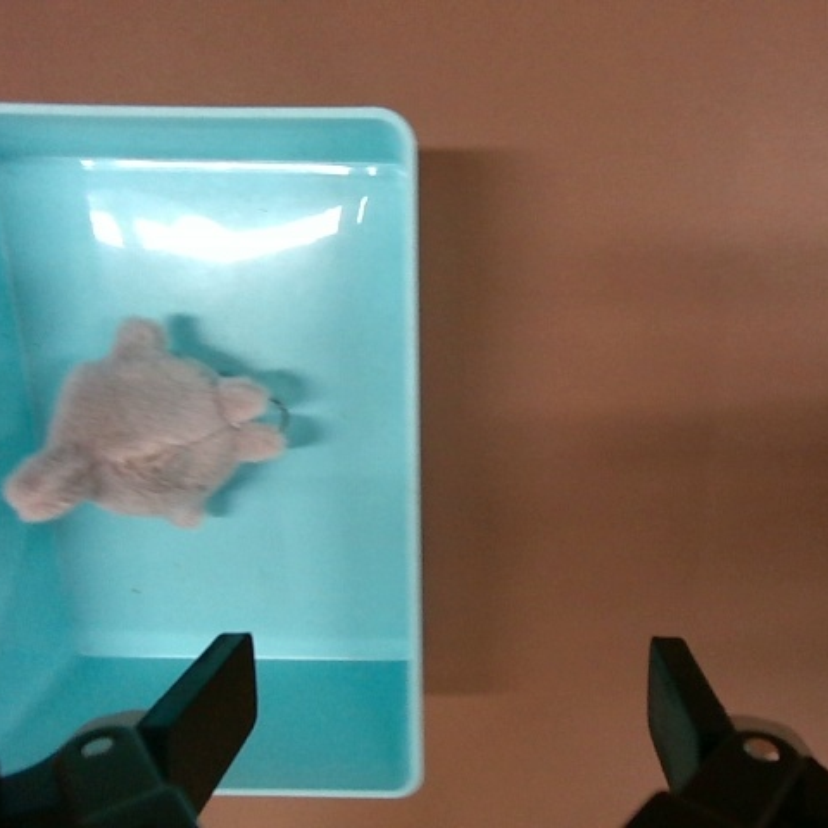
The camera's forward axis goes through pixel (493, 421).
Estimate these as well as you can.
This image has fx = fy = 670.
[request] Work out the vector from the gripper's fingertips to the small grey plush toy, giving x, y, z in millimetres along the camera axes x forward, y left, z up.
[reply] (150, 152, 57)
